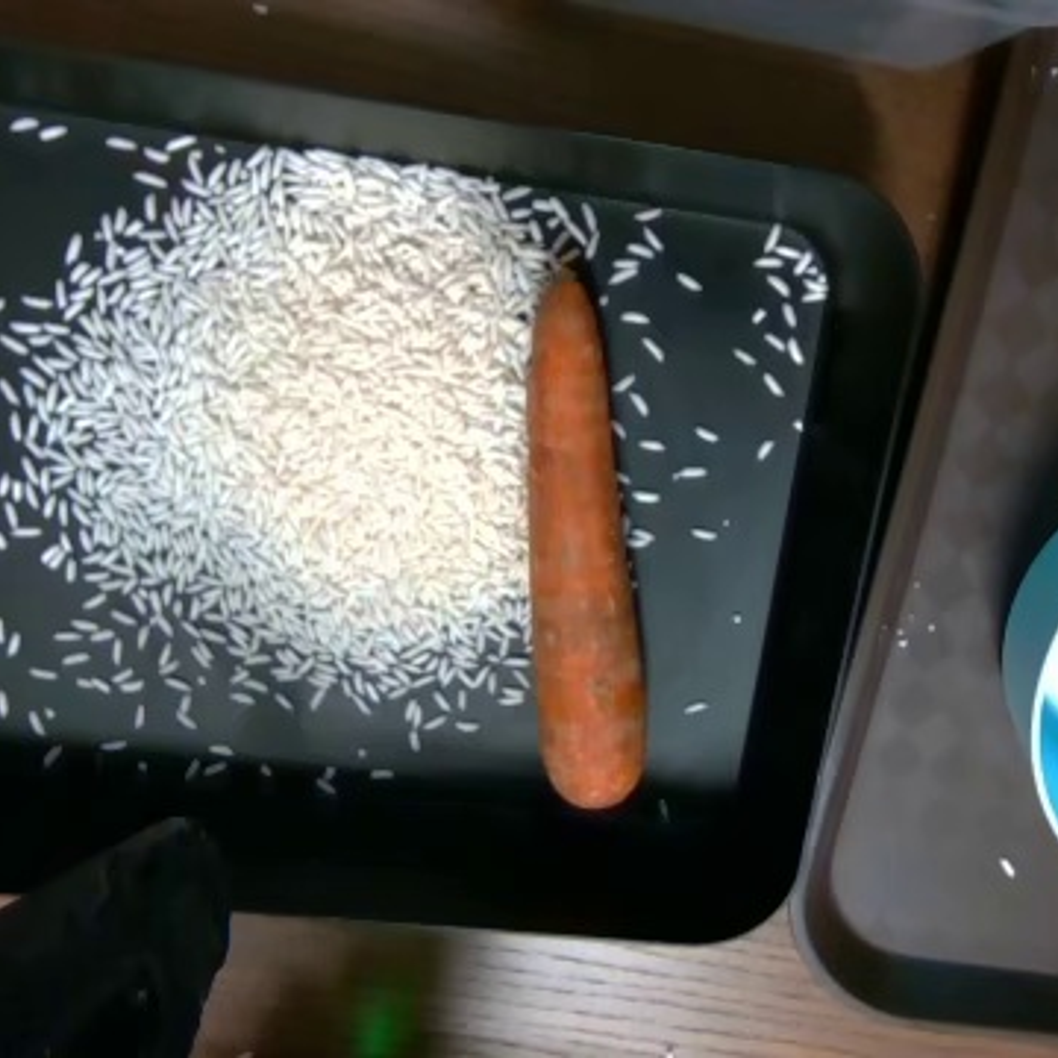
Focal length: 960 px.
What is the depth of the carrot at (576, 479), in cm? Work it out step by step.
Actual span ≈ 12.9 cm
Endpoints: (564, 280), (598, 805)
Span in the image = √((598 - 564)² + (805 - 280)²) = 526 px
Depth = focal length · actual span / span in the image = 960 · 12.9 / 526 = 23.5 cm
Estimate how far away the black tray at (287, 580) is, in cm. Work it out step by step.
Actual span ≈ 19.4 cm
Endpoints: (264, 910), (322, 98)
Span in the image = √((322 - 264)² + (910 - 98)²) = 814 px
Depth = focal length · actual span / span in the image = 960 · 19.4 / 814 = 22.9 cm
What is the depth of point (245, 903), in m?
0.234
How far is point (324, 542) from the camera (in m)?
0.240
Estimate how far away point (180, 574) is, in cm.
24.2
